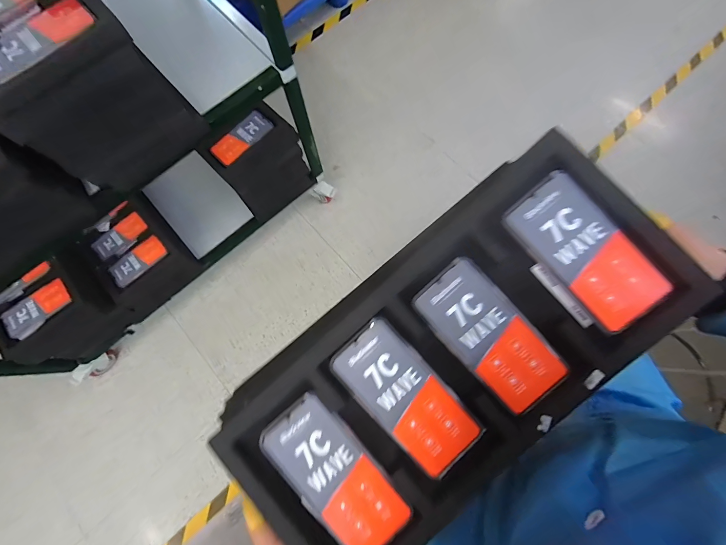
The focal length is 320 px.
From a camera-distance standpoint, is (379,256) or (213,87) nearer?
(213,87)

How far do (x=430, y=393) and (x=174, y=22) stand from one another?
0.98 meters

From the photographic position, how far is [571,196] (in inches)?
12.93

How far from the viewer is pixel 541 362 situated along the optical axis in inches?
13.14

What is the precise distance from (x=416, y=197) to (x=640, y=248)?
1.14 meters

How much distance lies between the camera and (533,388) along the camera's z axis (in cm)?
33.3

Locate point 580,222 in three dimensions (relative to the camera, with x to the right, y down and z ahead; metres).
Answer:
(0.222, -0.051, 0.328)

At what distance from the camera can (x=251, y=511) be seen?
327 millimetres

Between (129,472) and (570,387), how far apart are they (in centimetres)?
134.4

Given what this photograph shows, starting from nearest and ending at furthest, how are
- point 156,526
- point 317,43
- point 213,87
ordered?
1. point 213,87
2. point 156,526
3. point 317,43

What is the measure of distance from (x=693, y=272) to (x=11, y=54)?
0.90 meters

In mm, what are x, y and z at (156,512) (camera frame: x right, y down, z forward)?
(-662, 767, 1027)

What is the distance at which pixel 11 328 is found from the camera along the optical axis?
31.87 inches

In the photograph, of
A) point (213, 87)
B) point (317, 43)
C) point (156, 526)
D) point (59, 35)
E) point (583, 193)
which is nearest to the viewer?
point (583, 193)

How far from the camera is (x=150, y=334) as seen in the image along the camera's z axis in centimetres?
115.3

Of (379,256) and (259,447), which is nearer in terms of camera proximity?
(259,447)

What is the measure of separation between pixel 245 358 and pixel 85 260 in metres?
0.56

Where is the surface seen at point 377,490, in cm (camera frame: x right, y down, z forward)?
(1.5, 22.7, 33.4)

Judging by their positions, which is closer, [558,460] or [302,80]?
[558,460]

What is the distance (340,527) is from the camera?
0.33m

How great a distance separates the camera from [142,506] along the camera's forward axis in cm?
103.6

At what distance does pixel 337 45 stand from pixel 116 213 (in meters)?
1.20

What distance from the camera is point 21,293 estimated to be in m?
0.87
